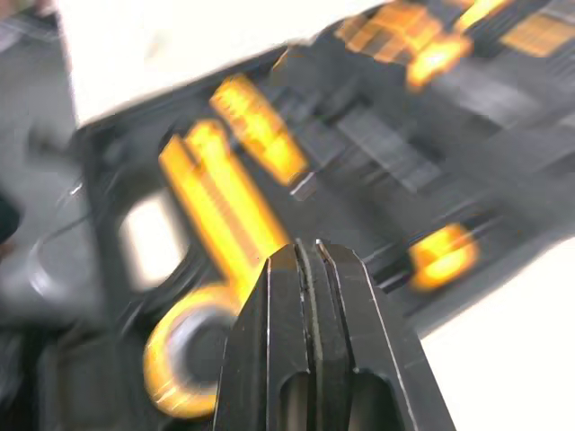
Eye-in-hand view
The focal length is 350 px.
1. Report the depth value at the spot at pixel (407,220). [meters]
Roughly 0.170 meters
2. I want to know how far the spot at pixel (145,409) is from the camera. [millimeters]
Roughly 138 millimeters
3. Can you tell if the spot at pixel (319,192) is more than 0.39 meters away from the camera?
No
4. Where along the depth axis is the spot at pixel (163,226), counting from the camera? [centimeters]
Roughly 21.5 centimeters
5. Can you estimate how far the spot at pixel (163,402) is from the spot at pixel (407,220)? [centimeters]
Roughly 13.3 centimeters
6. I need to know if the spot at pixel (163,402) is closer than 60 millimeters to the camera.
No
